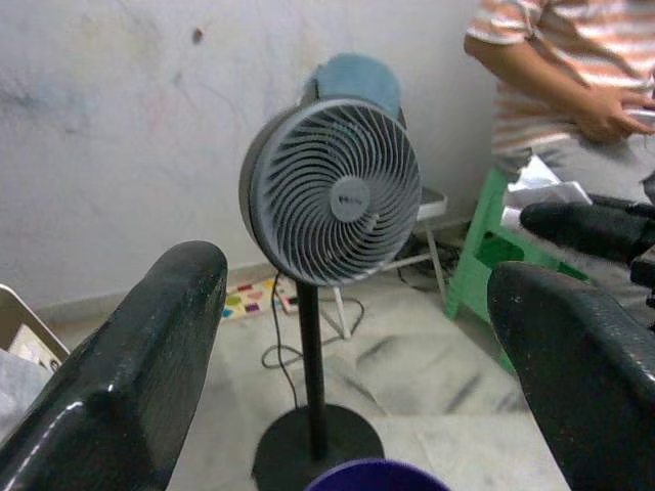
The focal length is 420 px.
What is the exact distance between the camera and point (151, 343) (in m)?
0.06

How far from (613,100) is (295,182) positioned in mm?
736

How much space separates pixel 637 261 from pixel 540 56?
0.87 m

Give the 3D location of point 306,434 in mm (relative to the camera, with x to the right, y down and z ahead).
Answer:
(-53, 427, 947)

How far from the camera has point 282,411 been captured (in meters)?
1.02

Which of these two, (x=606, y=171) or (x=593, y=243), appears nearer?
(x=593, y=243)

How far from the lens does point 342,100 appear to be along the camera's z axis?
0.52 meters

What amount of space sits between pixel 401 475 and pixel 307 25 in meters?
1.22

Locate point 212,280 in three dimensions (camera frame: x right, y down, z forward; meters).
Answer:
(-0.025, 0.007, 0.087)

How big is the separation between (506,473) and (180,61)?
1318 mm

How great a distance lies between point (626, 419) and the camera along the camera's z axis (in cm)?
5.9

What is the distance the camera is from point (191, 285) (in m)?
0.08

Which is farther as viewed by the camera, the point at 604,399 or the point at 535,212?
the point at 535,212

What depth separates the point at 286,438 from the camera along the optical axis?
939mm

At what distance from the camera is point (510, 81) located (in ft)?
3.00

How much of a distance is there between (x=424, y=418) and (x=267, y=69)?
1082 mm

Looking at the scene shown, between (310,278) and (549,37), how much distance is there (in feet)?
2.54

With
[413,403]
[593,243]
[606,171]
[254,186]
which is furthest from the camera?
[413,403]

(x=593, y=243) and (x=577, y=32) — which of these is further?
(x=577, y=32)

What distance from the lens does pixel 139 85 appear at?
3.775 ft

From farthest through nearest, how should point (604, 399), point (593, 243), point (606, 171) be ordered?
point (606, 171), point (593, 243), point (604, 399)

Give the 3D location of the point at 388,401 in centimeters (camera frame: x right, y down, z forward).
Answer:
(14.7, 39.2, 105.3)

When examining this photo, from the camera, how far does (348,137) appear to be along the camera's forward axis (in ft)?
1.77
